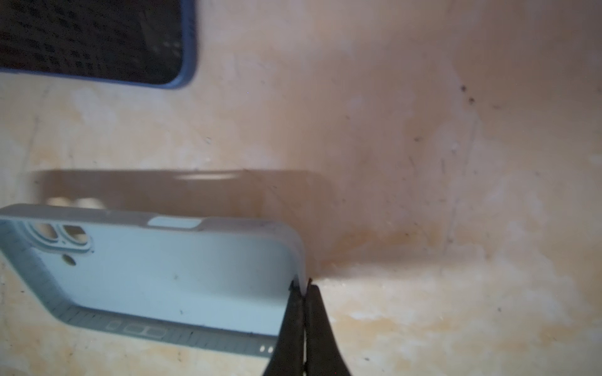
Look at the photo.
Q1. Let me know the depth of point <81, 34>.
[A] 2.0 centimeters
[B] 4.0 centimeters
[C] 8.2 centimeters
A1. [C] 8.2 centimeters

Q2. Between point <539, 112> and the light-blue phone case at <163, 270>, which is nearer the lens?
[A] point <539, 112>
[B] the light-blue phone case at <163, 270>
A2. [A] point <539, 112>

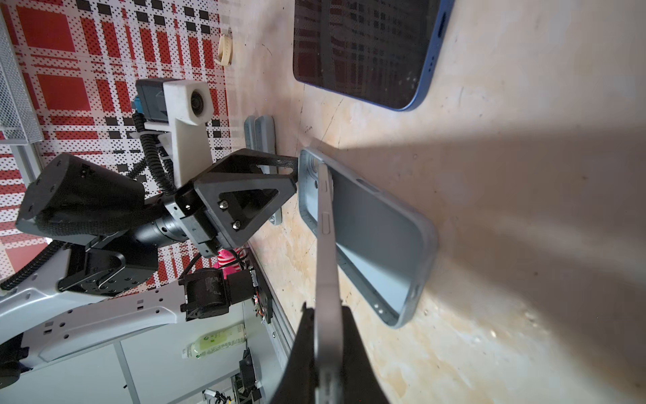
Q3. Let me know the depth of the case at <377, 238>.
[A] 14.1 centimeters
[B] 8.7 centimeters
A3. [A] 14.1 centimeters

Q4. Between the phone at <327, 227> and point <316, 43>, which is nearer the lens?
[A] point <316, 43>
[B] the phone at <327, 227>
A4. [B] the phone at <327, 227>

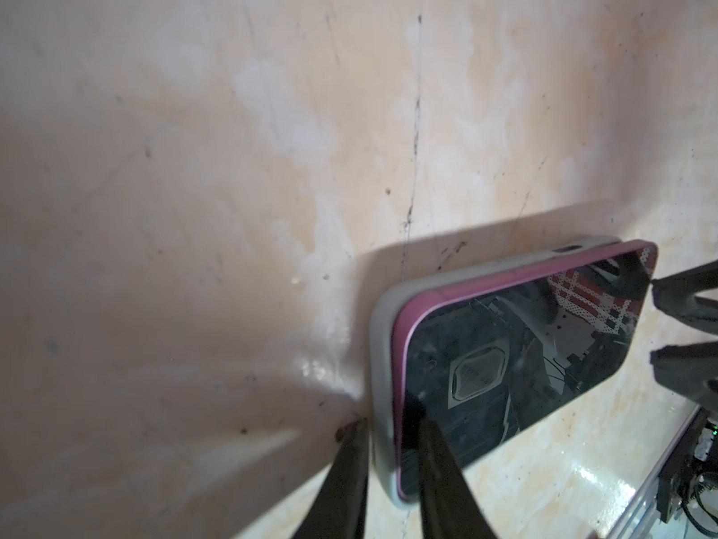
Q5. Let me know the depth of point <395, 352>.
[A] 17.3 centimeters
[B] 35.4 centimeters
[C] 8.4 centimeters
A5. [C] 8.4 centimeters

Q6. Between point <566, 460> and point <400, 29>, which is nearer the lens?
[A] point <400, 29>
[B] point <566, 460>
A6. [A] point <400, 29>

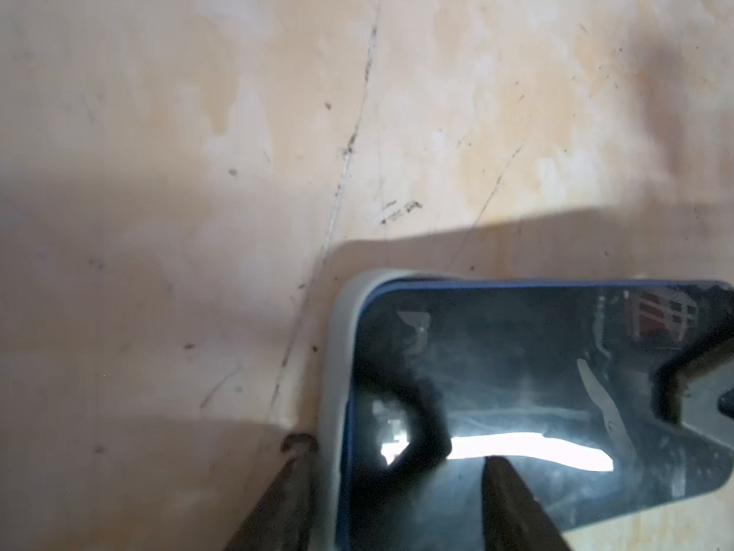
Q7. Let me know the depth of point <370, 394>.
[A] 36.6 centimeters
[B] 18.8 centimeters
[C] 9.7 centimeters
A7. [C] 9.7 centimeters

